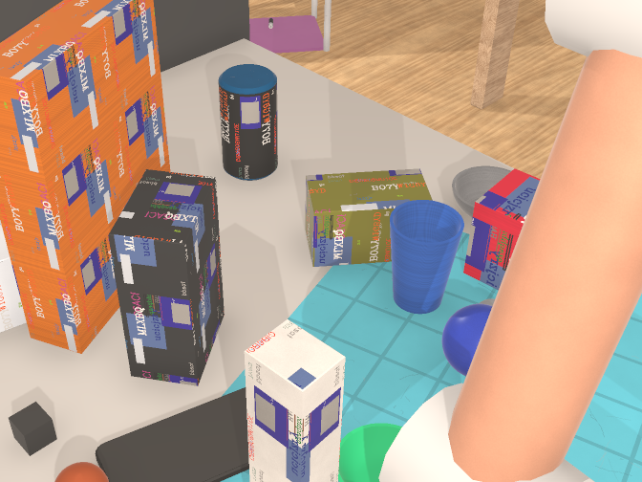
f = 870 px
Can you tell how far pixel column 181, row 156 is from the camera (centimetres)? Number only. 107
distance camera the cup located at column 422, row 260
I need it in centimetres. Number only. 81
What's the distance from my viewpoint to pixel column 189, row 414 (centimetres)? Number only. 74
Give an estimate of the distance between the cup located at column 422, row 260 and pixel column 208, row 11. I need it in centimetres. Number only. 62
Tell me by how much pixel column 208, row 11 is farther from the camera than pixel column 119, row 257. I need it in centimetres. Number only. 55
